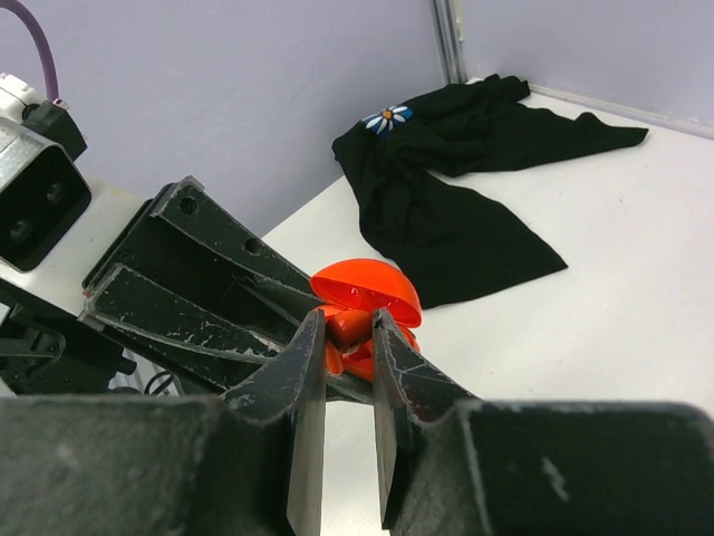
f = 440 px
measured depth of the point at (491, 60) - 78.0 centimetres
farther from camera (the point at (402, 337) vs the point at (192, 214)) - the point at (192, 214)
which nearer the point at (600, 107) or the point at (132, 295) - the point at (132, 295)
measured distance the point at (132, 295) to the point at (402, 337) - 11.0 centimetres
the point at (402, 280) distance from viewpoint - 15.8 centimetres
